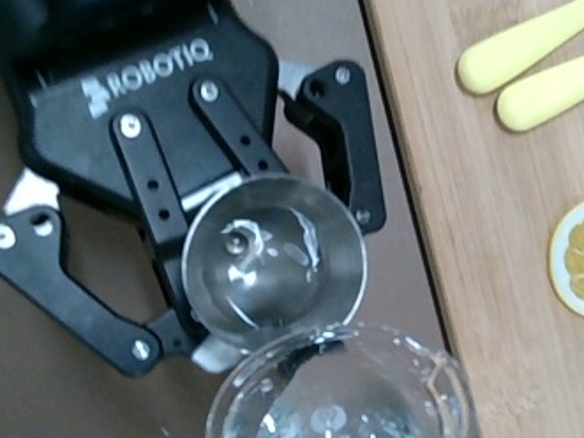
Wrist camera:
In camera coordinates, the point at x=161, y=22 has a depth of 0.196 meters.
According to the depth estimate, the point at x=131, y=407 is 0.317 meters from the camera.
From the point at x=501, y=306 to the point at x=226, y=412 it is 0.196 meters.
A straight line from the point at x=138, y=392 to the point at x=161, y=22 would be 0.183 meters long.
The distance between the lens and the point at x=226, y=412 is 0.148 meters.
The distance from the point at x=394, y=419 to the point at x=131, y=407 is 0.196 meters.
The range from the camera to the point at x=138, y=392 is 0.318 meters.
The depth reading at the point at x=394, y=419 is 0.150 meters.
